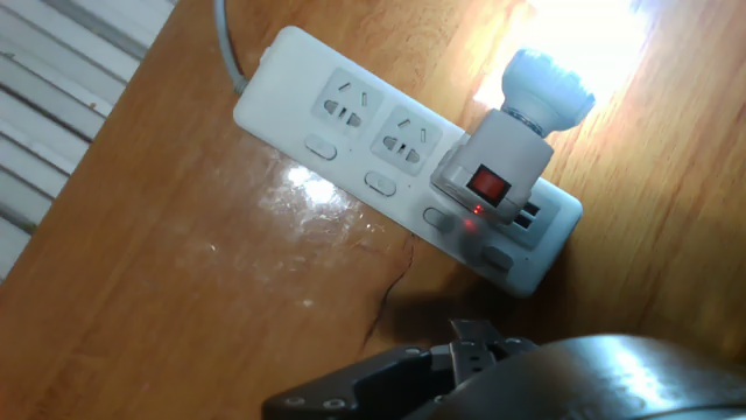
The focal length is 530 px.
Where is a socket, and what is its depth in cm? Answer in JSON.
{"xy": [408, 138], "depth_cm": 33.0}
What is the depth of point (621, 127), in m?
0.363
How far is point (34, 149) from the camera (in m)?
0.362
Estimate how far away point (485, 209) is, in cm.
27.7
